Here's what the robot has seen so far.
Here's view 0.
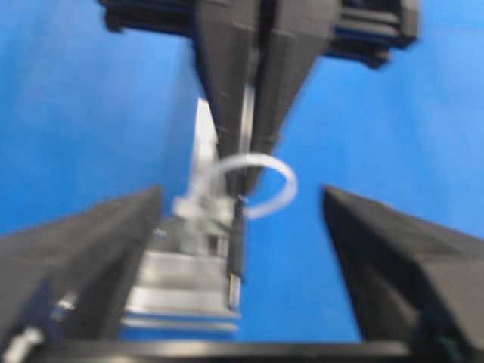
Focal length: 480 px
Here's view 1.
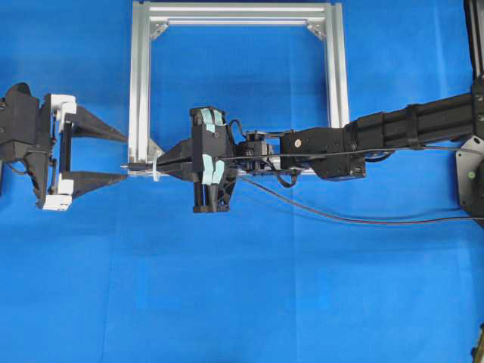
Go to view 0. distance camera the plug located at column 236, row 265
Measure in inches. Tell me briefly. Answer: 7.5 inches, roughly.
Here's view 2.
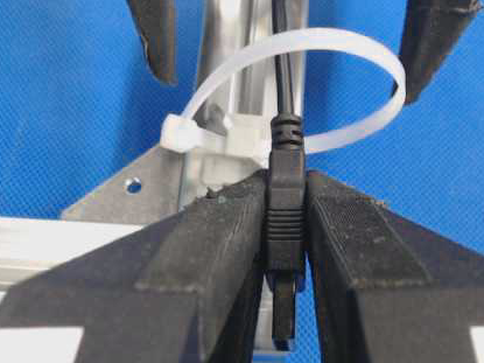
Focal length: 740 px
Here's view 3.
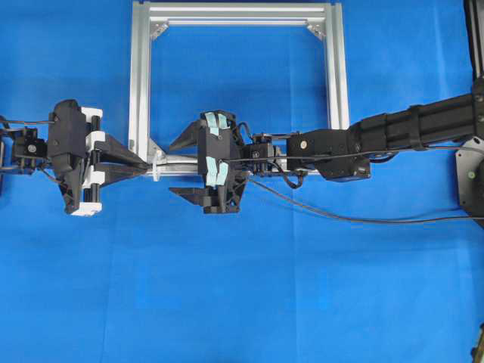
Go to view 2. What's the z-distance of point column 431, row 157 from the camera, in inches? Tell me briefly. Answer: It's about 8.8 inches away.
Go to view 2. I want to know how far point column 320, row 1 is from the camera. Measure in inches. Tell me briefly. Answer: That's 9.7 inches.
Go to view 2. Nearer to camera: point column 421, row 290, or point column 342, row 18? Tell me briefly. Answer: Closer: point column 421, row 290
